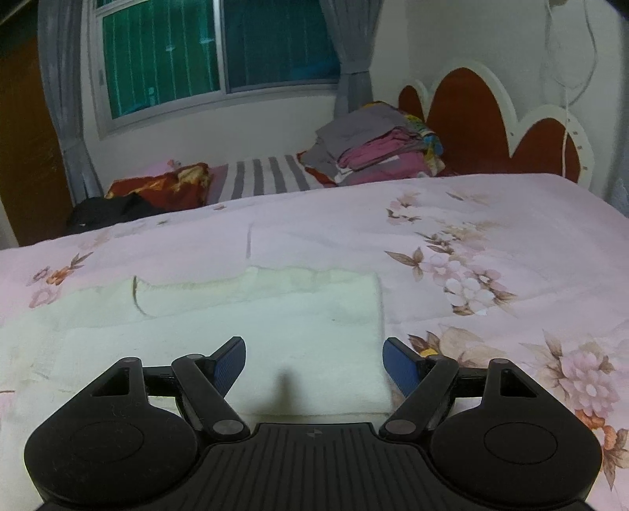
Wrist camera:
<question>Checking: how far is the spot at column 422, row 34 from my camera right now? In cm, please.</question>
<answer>About 123.3 centimetres.</answer>
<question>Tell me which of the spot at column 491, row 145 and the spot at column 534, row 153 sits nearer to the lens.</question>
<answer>The spot at column 534, row 153.</answer>
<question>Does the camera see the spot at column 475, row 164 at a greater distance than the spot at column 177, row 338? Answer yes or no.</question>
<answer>Yes.</answer>
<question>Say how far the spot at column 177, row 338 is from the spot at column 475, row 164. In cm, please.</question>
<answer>About 131.9 centimetres.</answer>
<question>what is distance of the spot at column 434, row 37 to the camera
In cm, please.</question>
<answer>About 114.0 centimetres.</answer>
